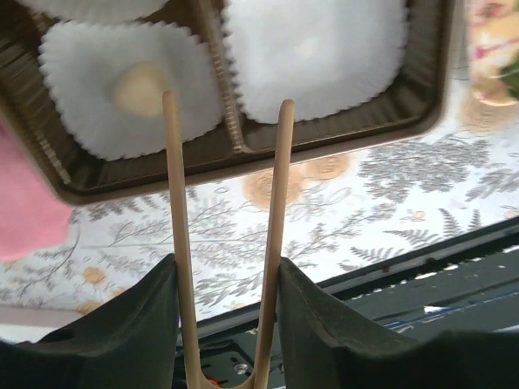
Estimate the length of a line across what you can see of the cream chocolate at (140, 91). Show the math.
Actual size ≈ 3.1 cm
Endpoints: (133, 114), (150, 63)
Size in the image = √((150 − 133)² + (114 − 63)²) = 54 px
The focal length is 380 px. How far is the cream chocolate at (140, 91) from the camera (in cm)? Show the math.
Depth = focal length × actual size / size in the image = 380 × 3.1 / 54 = 21.8 cm
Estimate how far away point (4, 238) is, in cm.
20.3
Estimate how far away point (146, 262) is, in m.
0.314
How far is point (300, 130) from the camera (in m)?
0.197
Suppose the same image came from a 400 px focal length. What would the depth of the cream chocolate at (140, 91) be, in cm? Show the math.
Depth = focal length × actual size / size in the image = 400 × 3.1 / 54 = 23.0 cm
